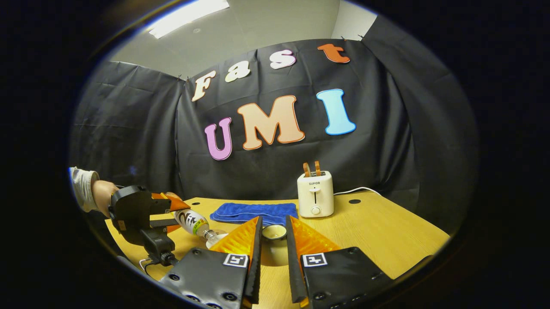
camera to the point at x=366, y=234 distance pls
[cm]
26.3 cm
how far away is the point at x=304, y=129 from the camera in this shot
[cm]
76.2 cm
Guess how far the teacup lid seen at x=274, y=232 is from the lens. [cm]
11.8 cm
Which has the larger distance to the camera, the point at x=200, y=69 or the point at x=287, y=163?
The point at x=200, y=69
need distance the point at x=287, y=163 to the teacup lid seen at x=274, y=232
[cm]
67.8 cm
